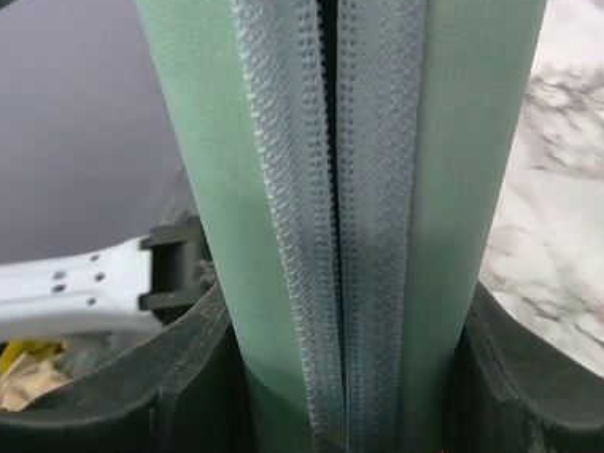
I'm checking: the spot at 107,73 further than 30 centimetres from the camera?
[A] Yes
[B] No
A
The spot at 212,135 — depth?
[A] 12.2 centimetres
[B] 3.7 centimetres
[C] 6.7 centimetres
C
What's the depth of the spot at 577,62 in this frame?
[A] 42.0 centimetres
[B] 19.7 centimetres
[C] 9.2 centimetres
A
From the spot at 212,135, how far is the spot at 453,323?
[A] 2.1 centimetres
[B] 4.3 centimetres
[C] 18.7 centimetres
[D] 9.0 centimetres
B
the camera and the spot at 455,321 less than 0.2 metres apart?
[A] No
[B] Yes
B
